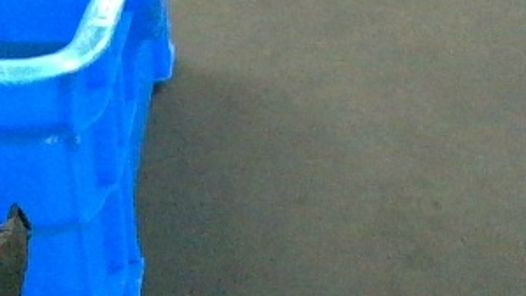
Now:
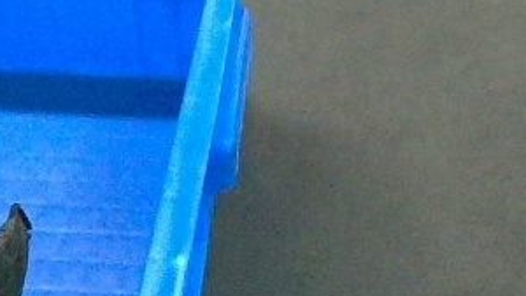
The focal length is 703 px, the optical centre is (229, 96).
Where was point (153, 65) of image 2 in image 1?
hidden
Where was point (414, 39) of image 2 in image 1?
[328, 17]
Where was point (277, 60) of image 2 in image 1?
[204, 33]
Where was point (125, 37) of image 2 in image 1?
out of view
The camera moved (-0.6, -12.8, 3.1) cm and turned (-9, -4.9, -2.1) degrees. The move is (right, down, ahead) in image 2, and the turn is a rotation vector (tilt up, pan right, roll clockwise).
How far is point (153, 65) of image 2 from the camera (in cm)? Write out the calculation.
Match in image 1: hidden, so can't triangulate
Depth by eye ≈ 54.5 cm
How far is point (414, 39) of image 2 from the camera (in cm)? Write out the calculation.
Match in image 1: (328, 17)
Lens distortion: small
With the camera's turn undone = (328, 17) rotated by (9, 4.9, 2.1) degrees = (399, -95)
Disparity in y = -95 - 39 = -134 px
Pixels from centre = -95 - 96 = -191 px
Depth = (focal length * move down - pixels from centre * move ahead) / disparity = (703 * (-12.8) - (-191) * 3.1) / (-134) = (-8998.4 - (-592.1)) / (-134) = -8406.3 / (-134) = 62.7 cm
